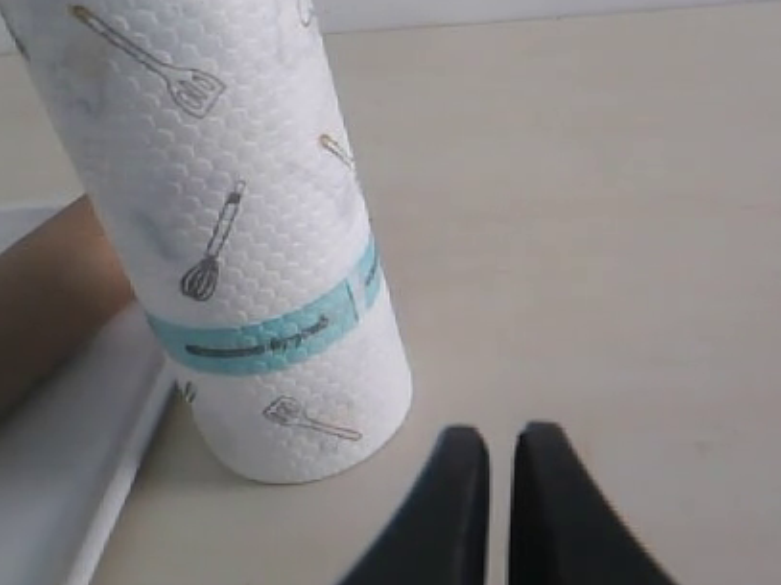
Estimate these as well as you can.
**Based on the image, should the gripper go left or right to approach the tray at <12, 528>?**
left

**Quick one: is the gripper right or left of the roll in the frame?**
right

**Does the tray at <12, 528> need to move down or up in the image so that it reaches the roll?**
up

